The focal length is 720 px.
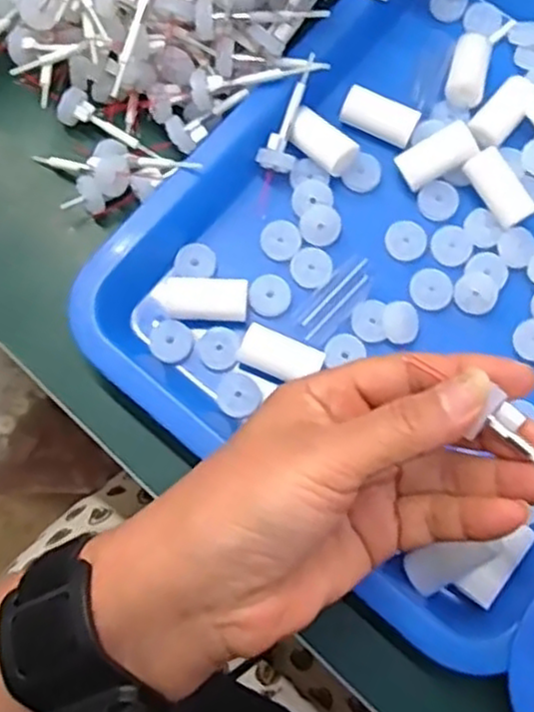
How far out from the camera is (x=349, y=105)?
37.8cm

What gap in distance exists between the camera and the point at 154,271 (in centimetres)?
36.7

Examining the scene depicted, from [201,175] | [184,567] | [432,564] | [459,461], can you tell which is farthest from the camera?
[201,175]

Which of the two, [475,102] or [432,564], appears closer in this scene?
[432,564]

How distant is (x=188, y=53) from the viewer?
1.205 feet

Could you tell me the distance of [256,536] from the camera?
223 millimetres

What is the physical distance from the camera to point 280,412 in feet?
0.83

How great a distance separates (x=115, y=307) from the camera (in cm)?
35.4

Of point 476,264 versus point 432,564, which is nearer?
point 432,564

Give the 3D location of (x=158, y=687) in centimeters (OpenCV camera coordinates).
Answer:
(-3.5, 10.7, 24.5)

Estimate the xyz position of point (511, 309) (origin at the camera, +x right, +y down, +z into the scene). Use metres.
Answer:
(0.125, -0.025, 0.368)

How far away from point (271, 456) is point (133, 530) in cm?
5.3

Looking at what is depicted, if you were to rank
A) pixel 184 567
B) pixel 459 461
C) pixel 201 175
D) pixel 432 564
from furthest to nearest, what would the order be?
pixel 201 175
pixel 432 564
pixel 459 461
pixel 184 567

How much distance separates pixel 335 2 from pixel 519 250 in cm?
16.7

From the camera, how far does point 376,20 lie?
405 millimetres

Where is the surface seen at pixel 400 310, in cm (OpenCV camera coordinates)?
(6.7, -2.4, 35.8)

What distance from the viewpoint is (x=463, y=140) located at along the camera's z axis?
0.36 meters

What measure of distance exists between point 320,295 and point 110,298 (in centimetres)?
10.5

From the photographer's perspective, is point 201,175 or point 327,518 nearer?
point 327,518

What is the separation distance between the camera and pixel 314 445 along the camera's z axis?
232 millimetres

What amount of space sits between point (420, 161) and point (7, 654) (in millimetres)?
288

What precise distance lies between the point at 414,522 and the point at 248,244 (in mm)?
178

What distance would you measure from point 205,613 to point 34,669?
0.06m
